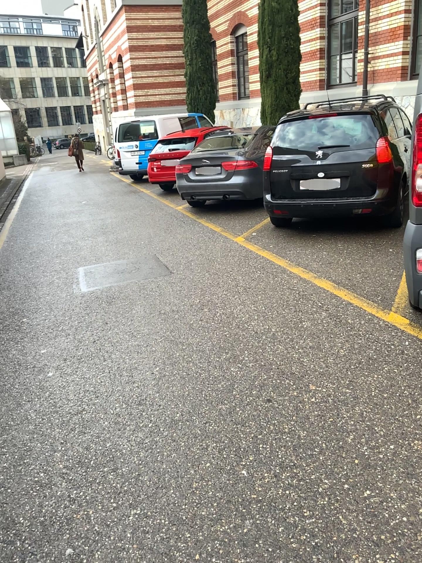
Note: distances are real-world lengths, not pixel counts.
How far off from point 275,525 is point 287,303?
7.65 feet

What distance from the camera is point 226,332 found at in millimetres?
3652

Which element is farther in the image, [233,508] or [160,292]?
[160,292]

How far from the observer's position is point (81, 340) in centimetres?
376

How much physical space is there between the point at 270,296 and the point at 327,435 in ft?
6.44

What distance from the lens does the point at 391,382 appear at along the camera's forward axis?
275cm

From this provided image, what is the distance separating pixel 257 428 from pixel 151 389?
2.58 ft

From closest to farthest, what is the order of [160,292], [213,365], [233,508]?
1. [233,508]
2. [213,365]
3. [160,292]

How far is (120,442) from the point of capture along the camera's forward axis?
2480 millimetres

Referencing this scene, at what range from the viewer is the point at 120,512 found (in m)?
2.02

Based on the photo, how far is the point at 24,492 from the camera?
7.23ft

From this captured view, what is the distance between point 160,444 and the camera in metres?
2.43

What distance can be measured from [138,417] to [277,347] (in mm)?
1137

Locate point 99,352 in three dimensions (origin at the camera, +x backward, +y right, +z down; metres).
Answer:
(-3.54, -0.84, 0.58)

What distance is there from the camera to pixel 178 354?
11.1ft

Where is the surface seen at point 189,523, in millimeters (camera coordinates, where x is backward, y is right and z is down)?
(-1932, -87, 1024)

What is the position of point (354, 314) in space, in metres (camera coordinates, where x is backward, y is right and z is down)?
(-3.72, 1.14, 0.31)

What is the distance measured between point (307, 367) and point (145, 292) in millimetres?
2154

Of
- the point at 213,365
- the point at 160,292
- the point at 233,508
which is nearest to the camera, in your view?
the point at 233,508

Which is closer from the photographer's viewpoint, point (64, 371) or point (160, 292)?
point (64, 371)

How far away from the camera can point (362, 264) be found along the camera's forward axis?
4805 millimetres

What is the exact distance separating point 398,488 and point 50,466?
165 centimetres
